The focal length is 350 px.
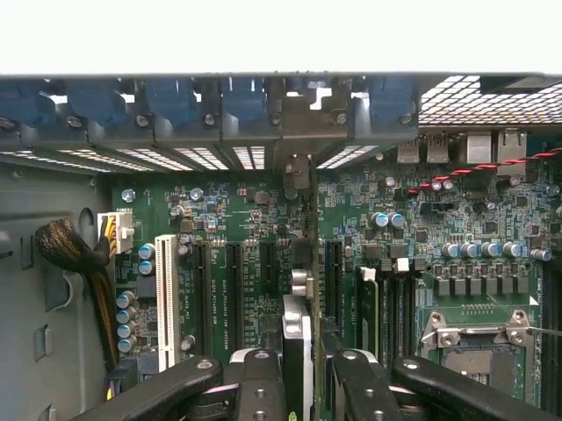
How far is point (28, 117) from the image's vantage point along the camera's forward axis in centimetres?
9.6

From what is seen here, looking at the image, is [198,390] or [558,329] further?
[558,329]

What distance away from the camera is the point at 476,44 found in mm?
67

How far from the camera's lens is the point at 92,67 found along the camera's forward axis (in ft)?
0.212

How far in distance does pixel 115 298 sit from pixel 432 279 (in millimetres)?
200

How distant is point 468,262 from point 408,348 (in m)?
0.068

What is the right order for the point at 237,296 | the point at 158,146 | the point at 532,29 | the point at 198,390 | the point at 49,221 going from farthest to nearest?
the point at 237,296 > the point at 49,221 > the point at 158,146 > the point at 198,390 > the point at 532,29

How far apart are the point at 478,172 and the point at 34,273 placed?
0.792 feet

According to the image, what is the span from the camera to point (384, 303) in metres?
0.218

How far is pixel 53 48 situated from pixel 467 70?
0.080m

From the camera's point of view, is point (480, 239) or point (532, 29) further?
point (480, 239)

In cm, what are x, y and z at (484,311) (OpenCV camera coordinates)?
(13.3, 6.3, 22.4)

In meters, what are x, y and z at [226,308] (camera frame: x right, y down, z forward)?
(-0.034, 0.059, 0.217)

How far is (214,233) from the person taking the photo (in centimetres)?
21.5

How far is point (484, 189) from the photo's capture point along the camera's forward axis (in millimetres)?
221

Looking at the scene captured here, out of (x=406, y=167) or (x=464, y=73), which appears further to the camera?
(x=406, y=167)

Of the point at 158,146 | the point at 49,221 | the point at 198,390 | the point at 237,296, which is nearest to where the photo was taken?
the point at 198,390

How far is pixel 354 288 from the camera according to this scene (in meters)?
0.220

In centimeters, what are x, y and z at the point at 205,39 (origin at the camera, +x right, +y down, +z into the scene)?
(-1.4, -3.3, 6.5)

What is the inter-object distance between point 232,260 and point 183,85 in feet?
0.434

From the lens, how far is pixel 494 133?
0.631ft

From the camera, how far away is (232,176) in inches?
8.45

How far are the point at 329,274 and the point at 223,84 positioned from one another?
0.148m
